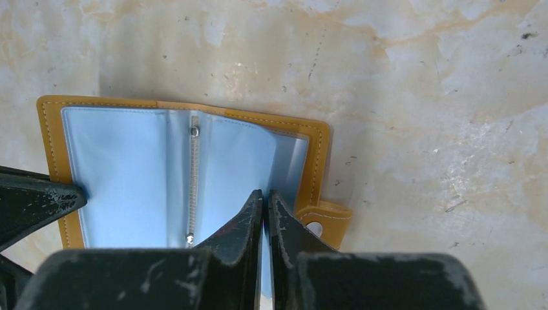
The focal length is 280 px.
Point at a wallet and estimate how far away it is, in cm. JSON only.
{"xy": [166, 161], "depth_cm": 15.8}
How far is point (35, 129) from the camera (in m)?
0.23
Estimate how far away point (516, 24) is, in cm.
10.7
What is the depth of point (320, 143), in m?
0.14
